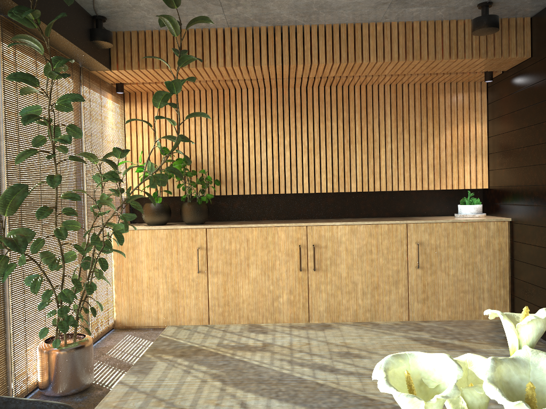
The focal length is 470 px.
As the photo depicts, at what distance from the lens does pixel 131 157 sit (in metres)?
6.48

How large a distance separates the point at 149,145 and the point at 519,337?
6175mm

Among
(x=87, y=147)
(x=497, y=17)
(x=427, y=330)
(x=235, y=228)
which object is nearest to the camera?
(x=427, y=330)

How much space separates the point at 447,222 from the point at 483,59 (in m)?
1.91

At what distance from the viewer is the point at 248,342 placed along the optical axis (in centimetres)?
226

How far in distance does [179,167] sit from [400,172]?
9.58 feet

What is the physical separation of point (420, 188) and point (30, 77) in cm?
484

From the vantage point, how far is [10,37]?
3774 millimetres

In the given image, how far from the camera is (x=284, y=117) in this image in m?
6.37

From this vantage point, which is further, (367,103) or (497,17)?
(367,103)

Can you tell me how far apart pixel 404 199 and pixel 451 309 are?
5.26ft

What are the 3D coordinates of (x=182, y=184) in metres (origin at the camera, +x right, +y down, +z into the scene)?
(-1.16, -0.26, 6.06)

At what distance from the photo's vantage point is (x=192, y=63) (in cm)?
525

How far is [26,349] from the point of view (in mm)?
3895

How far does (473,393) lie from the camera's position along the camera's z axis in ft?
2.08

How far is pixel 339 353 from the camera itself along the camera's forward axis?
6.81 ft

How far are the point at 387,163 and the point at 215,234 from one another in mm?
2487

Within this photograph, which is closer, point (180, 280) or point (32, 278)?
point (32, 278)

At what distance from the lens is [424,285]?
18.9 ft

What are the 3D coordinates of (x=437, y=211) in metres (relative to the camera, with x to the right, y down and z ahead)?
(2.28, 0.10, 6.55)

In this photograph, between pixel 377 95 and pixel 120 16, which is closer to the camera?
pixel 120 16

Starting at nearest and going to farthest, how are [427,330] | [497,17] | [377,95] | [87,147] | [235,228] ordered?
[427,330] < [497,17] < [87,147] < [235,228] < [377,95]

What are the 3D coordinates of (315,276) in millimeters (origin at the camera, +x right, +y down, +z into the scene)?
(520, 880, 5802)
